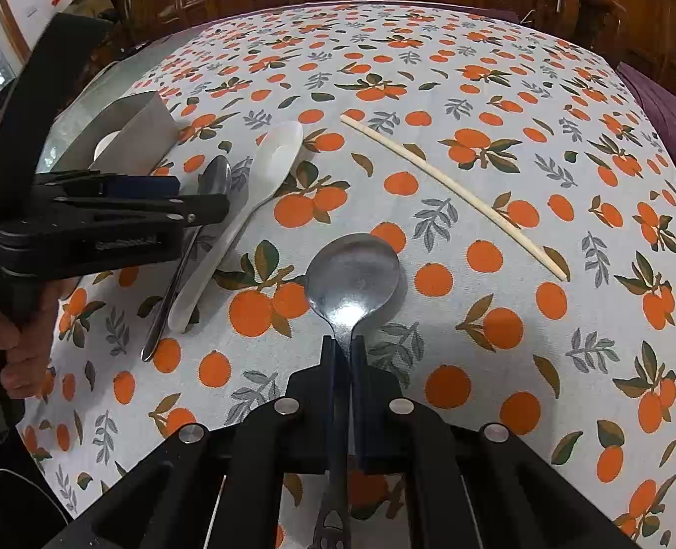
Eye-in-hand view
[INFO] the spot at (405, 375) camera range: 0.13 metres
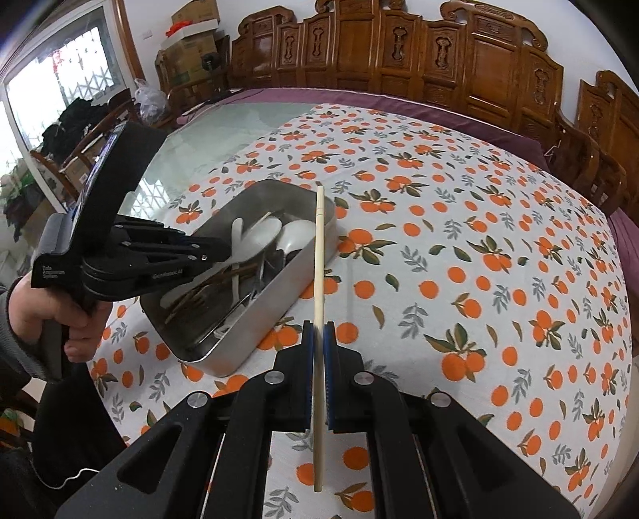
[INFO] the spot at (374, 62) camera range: 0.90 metres
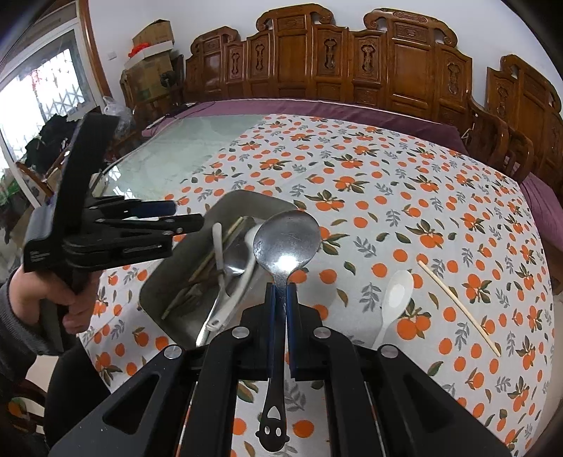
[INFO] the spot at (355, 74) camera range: 0.89 metres
